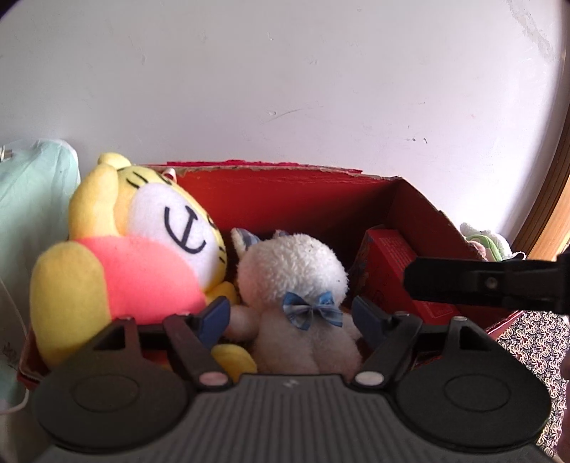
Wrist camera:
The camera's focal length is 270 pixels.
Q1. Work out how far the white rabbit plush @ (x=292, y=285) is from the red box @ (x=285, y=192). (Unit: meters) Return JSON.
A1. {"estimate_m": 0.103}

Q2. Work out how far the point at (x=456, y=265) is from the yellow tiger plush @ (x=135, y=256). (Unit: meters) Return JSON.
A2. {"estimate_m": 0.146}

Q3. Work out how far the point at (x=462, y=202) is from the point at (x=379, y=63). (Unit: meters) Return JSON.
A3. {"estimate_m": 0.306}

Q4. Work out how far the point at (x=96, y=355) is from the point at (x=173, y=186). (Unit: meters) Return JSON.
A4. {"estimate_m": 0.144}

Q5. Work out how far the point at (x=267, y=338) is from the point at (x=333, y=162). (Unit: meters) Return JSON.
A5. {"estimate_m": 0.281}

Q6. From the camera, how far is the yellow tiger plush @ (x=135, y=256), in meters? Return JSON.
A6. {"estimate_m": 0.117}

Q7. For this image, determine the depth of the white rabbit plush @ (x=292, y=285). (Unit: meters) Return JSON.
A7. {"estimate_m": 0.167}

